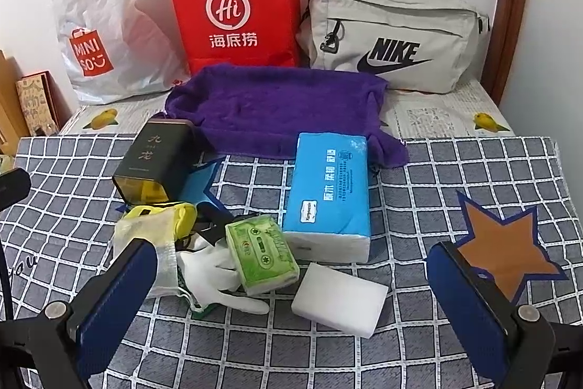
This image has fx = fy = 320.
I'm trying to figure out if the Miniso plastic bag at 115,52 or the blue tissue pack is closer to the camera. Which? Answer in JSON.
=> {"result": "blue tissue pack"}
How wide should I open the fingers to get around the green tissue packet at 266,265? (in millimetres) Answer in JSON.
=> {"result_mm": 52}
What is the depth value of the green tissue packet at 266,265? (in millimetres) Answer in JSON.
=> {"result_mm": 282}
Okay, the grey Nike bag at 417,38 versus the white sponge: which one's closer to the camera? Answer in JSON.
=> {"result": "white sponge"}
